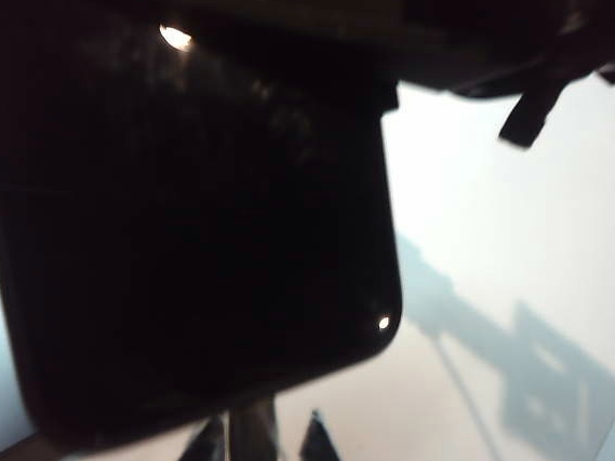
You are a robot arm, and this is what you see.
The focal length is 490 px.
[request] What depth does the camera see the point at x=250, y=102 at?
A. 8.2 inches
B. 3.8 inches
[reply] B
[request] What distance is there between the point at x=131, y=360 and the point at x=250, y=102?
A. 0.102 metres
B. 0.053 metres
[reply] B
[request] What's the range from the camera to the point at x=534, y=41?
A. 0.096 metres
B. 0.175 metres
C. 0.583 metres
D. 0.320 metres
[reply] A
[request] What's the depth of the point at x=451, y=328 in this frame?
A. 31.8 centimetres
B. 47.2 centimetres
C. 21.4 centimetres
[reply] A
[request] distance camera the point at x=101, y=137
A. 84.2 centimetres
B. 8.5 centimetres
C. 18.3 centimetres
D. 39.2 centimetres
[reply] B
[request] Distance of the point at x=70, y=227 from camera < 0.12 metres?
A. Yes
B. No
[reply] A
